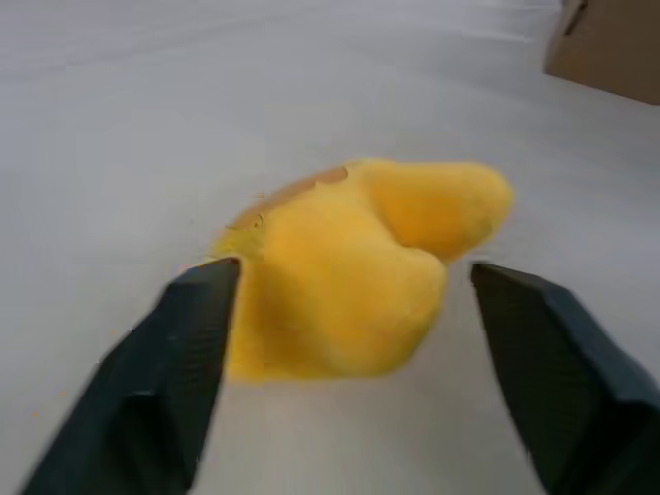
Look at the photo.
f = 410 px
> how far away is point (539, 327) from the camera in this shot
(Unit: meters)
Point (539, 327) sits about 0.073 m away.
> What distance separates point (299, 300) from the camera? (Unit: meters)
I'd estimate 0.100 m.
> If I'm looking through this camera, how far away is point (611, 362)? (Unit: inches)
It's about 2.4 in away.
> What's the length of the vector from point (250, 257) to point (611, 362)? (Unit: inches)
approx 3.1 in
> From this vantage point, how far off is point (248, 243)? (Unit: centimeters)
About 11.0 cm from the camera.
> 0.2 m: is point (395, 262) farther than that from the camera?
no
